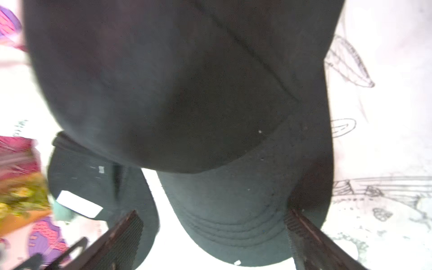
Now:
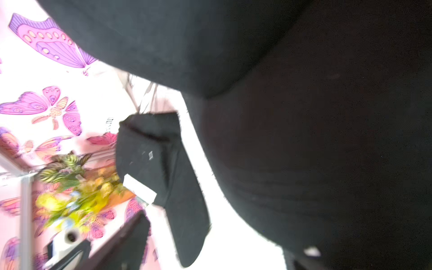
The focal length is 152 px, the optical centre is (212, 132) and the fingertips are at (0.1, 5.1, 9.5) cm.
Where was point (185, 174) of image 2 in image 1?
[136, 185]
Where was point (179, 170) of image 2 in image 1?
[130, 182]
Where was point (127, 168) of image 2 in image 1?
[66, 184]
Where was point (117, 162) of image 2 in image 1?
[51, 178]
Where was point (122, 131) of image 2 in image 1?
[62, 143]
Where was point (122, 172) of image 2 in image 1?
[58, 189]
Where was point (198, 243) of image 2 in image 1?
[149, 242]
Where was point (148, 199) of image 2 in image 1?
[90, 214]
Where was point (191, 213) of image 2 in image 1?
[142, 219]
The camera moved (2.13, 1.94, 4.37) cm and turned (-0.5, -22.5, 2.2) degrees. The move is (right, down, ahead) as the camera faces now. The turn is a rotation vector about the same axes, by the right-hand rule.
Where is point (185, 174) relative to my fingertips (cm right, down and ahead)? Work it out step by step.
Match in image 1: (136, 185)
Lens distortion: small
Without the rotation = (136, 185) rotated by (0.5, 22.5, -2.2) degrees = (203, 180)
Parallax in x = 203 − 185 = 18 px
Pixels from centre = 203 − 212 = -9 px
Depth = (focal length × move right − pixels from centre × move ahead) ÷ parallax = (152 × 2.13 − (-9) × 4.37) ÷ 18 = (323.76 − (-39.33)) ÷ 18 = 363.09 ÷ 18 = 20.2 cm
Right of the camera ≈ -3.6 cm
Down from the camera ≈ 5.3 cm
Offset = (right, down, depth) − fingertips = (-3.6, 5.3, 20.2) − (0.1, 5.1, 9.5) = (-3.7, 0.2, 10.7) cm
Is that point where the fingertips would close? no
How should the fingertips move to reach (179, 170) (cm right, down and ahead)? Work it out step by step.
Match in image 1: (130, 182)
Lens distortion: small
Without the rotation = (130, 182) rotated by (0.5, 22.5, -2.2) degrees = (198, 177)
Parallax in x = 198 − 179 = 19 px
Pixels from centre = 198 − 212 = -14 px
Depth = (focal length × move right − pixels from centre × move ahead) ÷ parallax = (152 × 2.13 − (-14) × 4.37) ÷ 19 = (323.76 − (-61.18)) ÷ 19 = 384.94 ÷ 19 = 20.3 cm
Right of the camera ≈ -4.4 cm
Down from the camera ≈ 4.7 cm
Offset = (right, down, depth) − fingertips = (-4.4, 4.7, 20.3) − (0.1, 5.1, 9.5) = (-4.5, -0.4, 10.8) cm
Is that point where the fingertips would close? no
